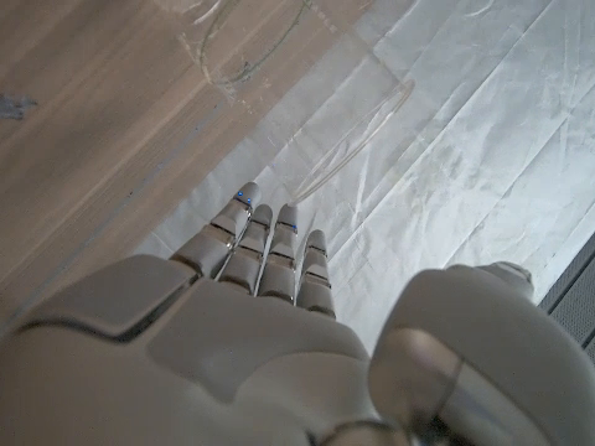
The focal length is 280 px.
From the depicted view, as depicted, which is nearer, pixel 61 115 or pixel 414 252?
pixel 61 115

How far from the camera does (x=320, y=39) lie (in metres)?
0.505

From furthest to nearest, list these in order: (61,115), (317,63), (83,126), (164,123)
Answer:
(317,63), (164,123), (83,126), (61,115)

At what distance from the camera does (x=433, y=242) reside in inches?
27.26

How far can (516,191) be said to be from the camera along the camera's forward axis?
2.392ft

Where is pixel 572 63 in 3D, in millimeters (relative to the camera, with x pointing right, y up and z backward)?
(728, 389, -745)

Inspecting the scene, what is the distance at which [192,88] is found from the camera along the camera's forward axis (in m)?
0.255

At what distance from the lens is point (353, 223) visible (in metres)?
0.653

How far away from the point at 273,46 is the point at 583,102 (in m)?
0.910

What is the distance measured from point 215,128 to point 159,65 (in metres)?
0.208

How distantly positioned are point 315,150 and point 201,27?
0.446m

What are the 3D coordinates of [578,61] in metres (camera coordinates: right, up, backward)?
(0.747, 0.396, -0.748)

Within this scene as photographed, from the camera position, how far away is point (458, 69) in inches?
26.99

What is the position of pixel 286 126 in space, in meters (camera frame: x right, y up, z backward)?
(-0.023, 0.196, -0.617)

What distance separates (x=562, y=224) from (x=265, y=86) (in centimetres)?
86.4

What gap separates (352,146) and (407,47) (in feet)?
0.830

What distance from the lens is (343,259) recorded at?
65.3 cm

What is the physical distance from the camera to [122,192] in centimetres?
29.9

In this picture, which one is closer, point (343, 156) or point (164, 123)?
point (164, 123)

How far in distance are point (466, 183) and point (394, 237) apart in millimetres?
229

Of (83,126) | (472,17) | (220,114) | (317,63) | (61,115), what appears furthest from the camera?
(472,17)

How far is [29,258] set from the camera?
9.54 inches

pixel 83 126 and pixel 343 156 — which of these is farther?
pixel 343 156
